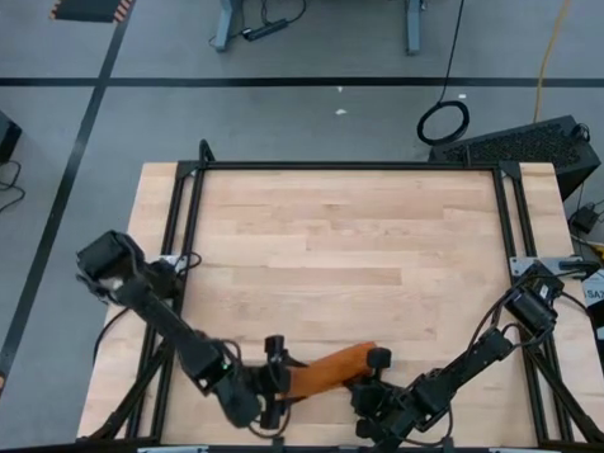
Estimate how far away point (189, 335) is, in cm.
70.3
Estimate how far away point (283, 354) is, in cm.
84.5
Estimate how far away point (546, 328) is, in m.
0.67
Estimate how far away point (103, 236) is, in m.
0.67
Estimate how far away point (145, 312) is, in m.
0.66
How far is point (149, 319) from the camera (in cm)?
66.4
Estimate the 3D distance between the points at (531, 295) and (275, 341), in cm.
49.5
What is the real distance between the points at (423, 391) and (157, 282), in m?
0.60
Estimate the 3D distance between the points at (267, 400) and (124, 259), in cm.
38.3
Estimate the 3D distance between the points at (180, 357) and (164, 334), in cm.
5.2
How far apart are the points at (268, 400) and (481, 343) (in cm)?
42.9
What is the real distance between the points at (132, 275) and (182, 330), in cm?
12.5
